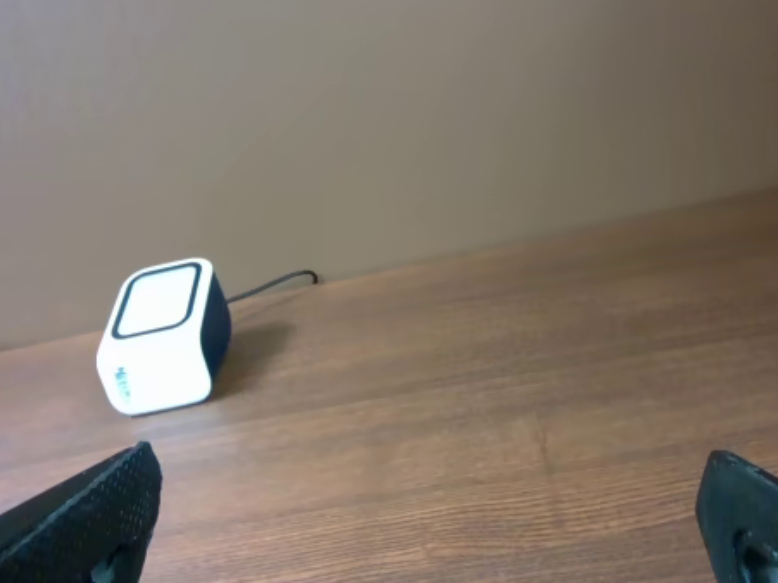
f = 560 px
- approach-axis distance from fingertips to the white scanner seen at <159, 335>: 31.9 centimeters
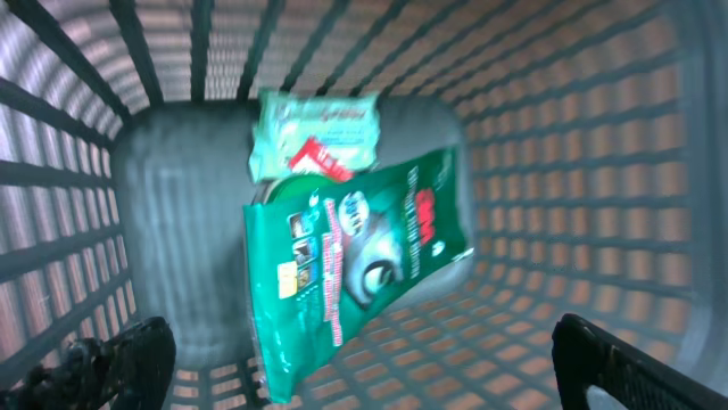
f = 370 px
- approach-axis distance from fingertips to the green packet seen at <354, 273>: 16.4 centimeters
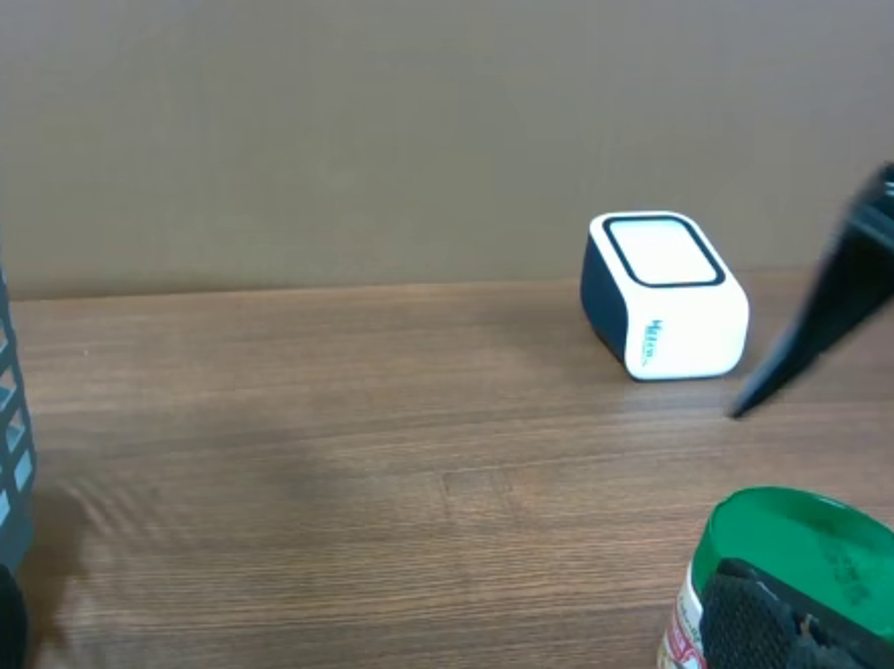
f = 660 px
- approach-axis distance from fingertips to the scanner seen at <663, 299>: 35.6 centimeters
